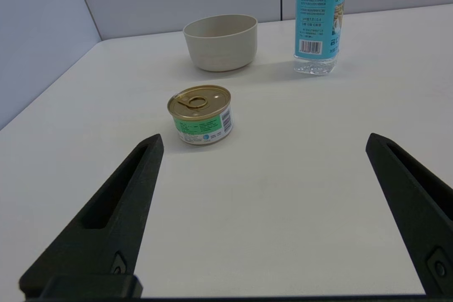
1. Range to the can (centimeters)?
28.5
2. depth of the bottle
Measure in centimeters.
33.1
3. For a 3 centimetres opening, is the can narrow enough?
no
